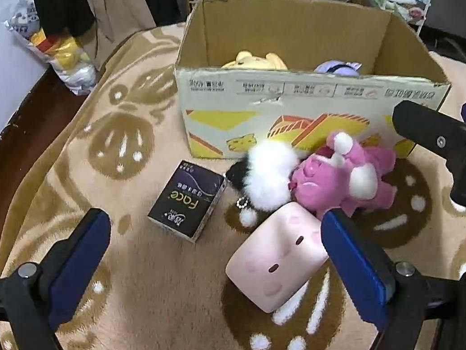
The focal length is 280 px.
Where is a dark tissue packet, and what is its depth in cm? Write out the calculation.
Position in the image: (186, 201)
Opposite edges: (164, 186), (212, 212)
Apparent size = sqrt((212 - 164)**2 + (212 - 186)**2) = 55 px
Physical size ~ 4.8 cm
Depth = focal length * physical size / apparent size = 280 * 4.8 / 55 = 24.4 cm
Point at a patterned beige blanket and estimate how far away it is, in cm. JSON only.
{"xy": [174, 312], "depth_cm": 19.3}
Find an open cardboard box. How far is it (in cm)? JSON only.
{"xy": [309, 107], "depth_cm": 20.9}
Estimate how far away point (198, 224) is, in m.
0.221
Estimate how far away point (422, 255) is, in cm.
19.5
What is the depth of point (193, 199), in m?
0.232
